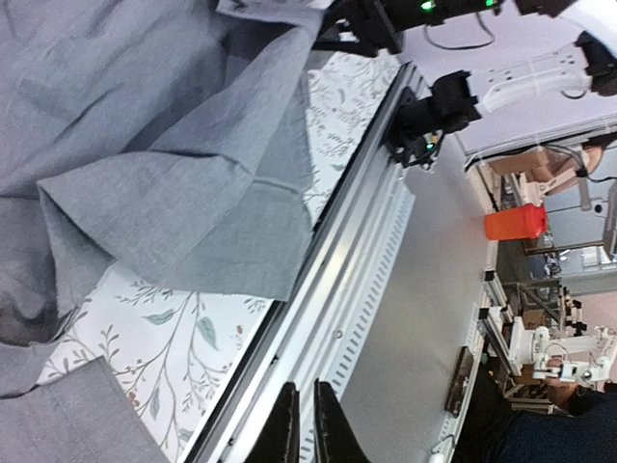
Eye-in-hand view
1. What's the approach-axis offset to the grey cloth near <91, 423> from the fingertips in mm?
39
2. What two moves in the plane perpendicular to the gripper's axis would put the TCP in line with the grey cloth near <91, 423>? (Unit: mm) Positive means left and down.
(+167, +130)
